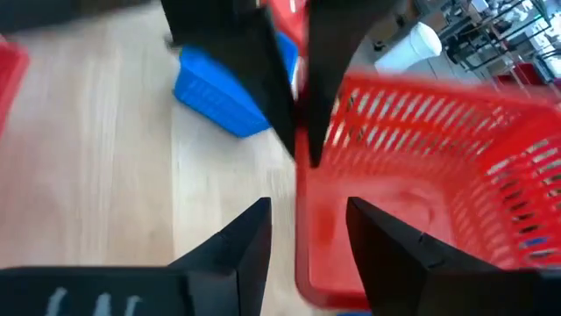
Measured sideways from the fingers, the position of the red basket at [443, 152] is ten centimetres to the right.
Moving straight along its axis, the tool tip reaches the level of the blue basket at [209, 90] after seventeen centimetres.
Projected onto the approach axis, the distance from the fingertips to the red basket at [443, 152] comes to eight centimetres.
